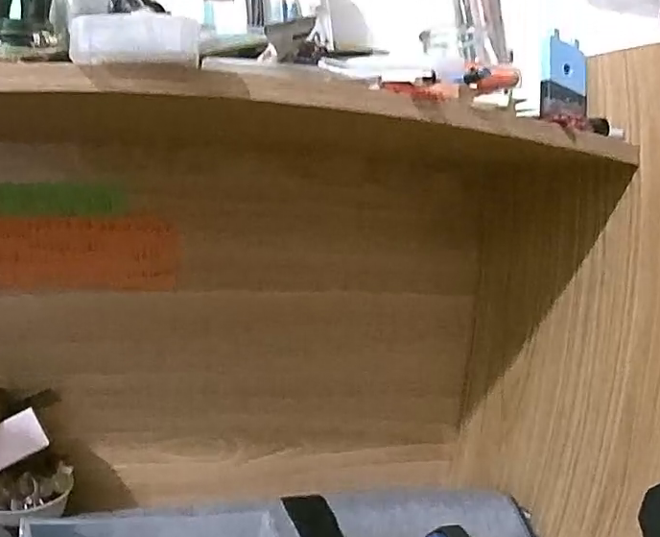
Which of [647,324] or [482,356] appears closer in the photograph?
[647,324]

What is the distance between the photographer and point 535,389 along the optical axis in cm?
52.6

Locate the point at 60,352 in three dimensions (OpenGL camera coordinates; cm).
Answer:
(-23.2, -7.0, -46.9)

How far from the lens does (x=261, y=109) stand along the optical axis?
330 millimetres

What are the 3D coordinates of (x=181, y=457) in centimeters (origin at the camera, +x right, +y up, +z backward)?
(-13.6, -17.7, -52.0)

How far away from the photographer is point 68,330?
471 millimetres

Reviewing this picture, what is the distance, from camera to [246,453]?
545 millimetres

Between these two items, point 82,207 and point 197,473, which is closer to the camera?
point 82,207

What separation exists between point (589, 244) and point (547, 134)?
136 millimetres

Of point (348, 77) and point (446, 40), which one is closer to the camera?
point (348, 77)

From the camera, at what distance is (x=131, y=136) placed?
441 mm

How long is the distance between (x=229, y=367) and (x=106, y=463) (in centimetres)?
14.6

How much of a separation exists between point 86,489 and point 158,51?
1.335 ft

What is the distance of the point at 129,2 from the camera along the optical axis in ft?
1.283

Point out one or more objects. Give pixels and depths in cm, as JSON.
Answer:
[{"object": "small bowl", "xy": [10, 502], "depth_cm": 36.6}, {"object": "cluttered shelf", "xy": [77, 89], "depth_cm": 26.6}]

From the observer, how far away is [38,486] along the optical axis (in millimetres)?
389

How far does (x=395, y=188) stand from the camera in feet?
1.905

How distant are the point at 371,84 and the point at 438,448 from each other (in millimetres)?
435
